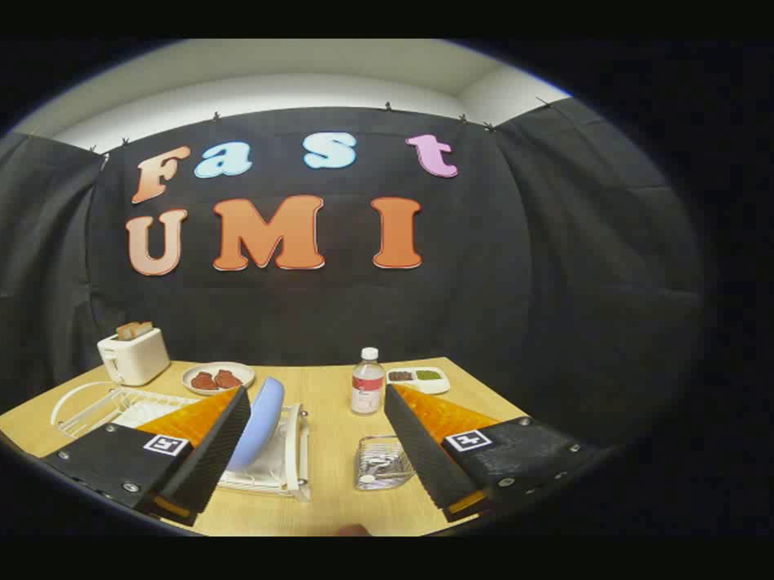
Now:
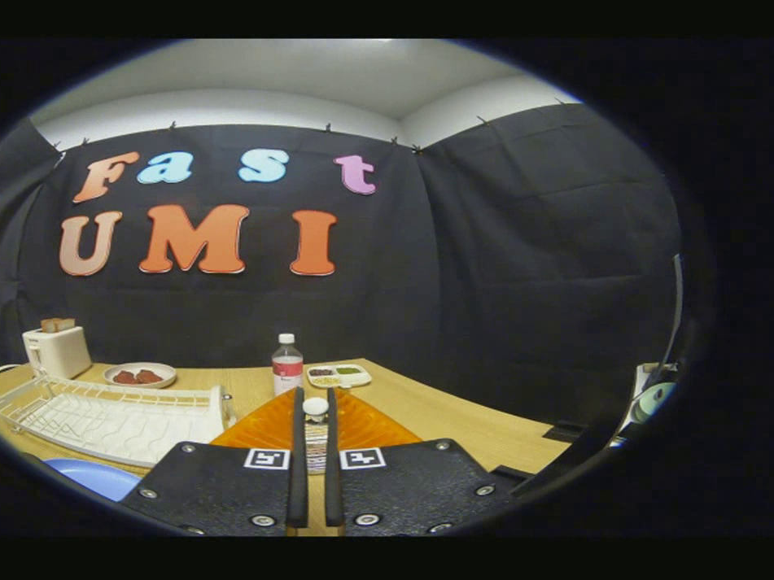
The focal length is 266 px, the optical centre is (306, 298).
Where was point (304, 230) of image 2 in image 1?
[386, 220]
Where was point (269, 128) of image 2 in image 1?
[325, 111]
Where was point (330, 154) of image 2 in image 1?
[400, 135]
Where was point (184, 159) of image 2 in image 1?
[240, 150]
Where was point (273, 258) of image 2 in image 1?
[354, 251]
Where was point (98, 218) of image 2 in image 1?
[163, 217]
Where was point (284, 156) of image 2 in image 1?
[350, 139]
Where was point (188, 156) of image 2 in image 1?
[244, 146]
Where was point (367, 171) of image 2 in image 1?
[444, 151]
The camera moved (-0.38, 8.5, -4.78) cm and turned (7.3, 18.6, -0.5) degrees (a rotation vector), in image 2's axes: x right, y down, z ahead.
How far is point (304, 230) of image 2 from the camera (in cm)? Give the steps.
Same point in image 1: (386, 220)
Lens distortion: too large to triangulate
Depth ≈ 82.7 cm
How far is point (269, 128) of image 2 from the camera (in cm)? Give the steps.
Same point in image 1: (325, 111)
Lens distortion: too large to triangulate
Depth ≈ 79.7 cm
